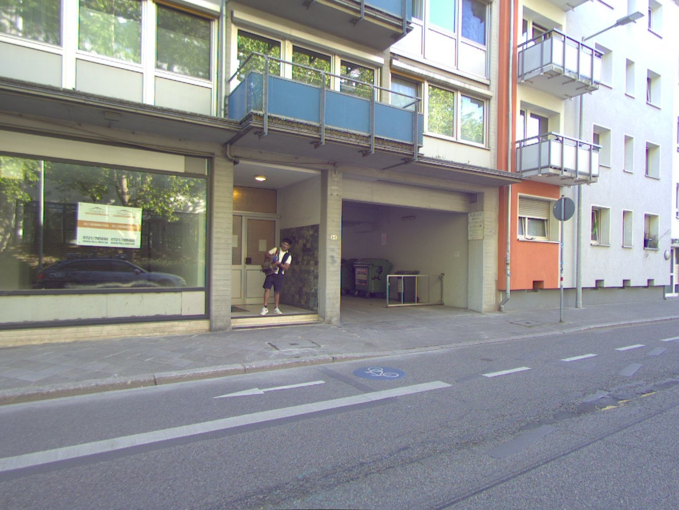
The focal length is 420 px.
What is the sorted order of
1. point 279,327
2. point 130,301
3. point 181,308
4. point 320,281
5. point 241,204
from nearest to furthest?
point 130,301 → point 181,308 → point 279,327 → point 320,281 → point 241,204

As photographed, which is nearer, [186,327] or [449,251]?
[186,327]

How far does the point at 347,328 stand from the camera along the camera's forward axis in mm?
8818

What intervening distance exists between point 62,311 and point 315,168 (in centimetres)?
569

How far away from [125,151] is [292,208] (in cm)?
432

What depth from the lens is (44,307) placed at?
21.9 feet

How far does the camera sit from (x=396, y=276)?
14546mm

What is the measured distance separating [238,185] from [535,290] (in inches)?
386

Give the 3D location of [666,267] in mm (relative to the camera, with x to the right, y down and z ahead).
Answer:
(14753, 521, 19449)

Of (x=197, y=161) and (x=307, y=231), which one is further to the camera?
(x=307, y=231)

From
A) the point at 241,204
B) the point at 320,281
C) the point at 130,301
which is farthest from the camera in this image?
the point at 241,204

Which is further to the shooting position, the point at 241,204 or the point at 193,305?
the point at 241,204

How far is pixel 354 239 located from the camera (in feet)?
58.8

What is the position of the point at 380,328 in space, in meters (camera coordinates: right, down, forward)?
(0.88, 1.51, 8.94)

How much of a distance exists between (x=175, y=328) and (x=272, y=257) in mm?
2395

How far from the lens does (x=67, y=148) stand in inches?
270

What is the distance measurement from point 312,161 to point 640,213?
50.7ft

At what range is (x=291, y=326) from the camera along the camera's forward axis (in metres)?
8.54

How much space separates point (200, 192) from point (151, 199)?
12.9 feet

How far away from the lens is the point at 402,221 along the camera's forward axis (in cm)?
1538

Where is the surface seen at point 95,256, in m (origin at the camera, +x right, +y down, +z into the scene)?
(-11.38, 0.08, 19.08)

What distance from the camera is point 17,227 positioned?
1078 cm

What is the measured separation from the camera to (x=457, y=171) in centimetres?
1070
